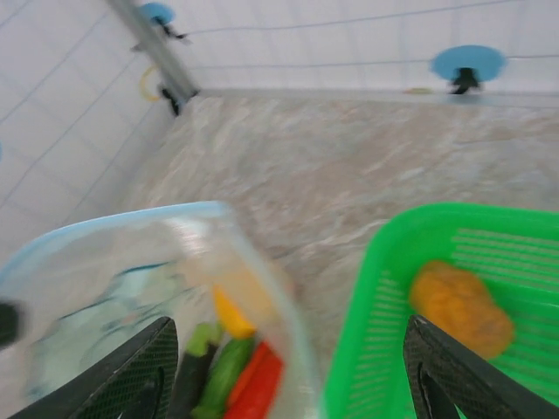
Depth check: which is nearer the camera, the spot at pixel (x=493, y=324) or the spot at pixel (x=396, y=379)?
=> the spot at pixel (x=493, y=324)
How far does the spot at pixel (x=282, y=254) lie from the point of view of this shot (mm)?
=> 441 mm
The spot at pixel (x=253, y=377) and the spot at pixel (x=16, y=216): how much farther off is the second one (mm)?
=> 245 mm
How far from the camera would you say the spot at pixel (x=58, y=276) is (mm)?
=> 172 mm
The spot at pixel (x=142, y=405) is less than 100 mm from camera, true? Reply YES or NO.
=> YES
